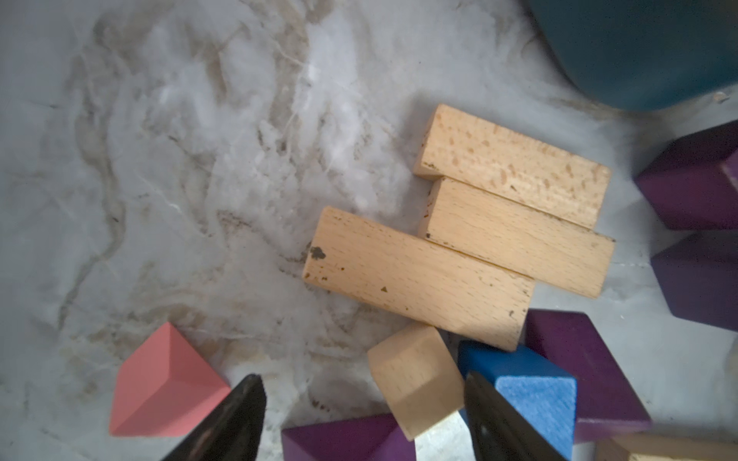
Operator: Is the small plain wooden cube less than 0.8 cm from the gripper's fingertips?
a: Yes
b: No
Robot: b
Operator: Give the two-axis move, ignoring depth, that centers the gripper on the purple brick.
a: 0.7 cm to the left / 2.2 cm up
b: 0.7 cm to the left / 2.2 cm down
Robot: b
